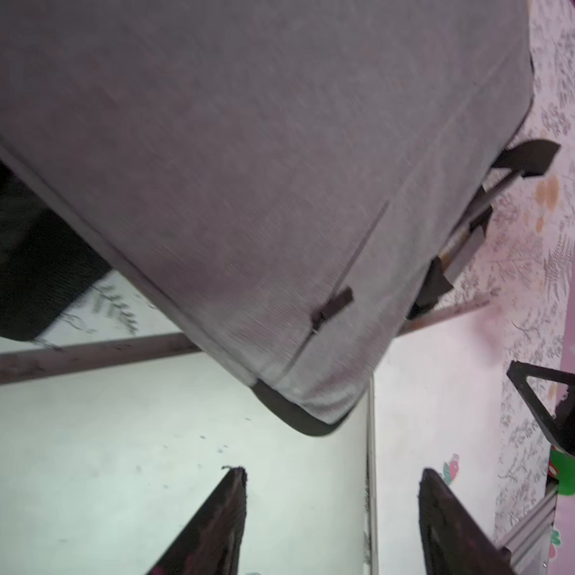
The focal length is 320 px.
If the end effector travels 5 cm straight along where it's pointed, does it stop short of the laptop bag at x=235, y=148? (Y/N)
Y
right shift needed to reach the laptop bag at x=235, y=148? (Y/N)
N
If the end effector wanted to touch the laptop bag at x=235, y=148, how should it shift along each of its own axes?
4.2 cm left / 8.0 cm up / 8.4 cm forward
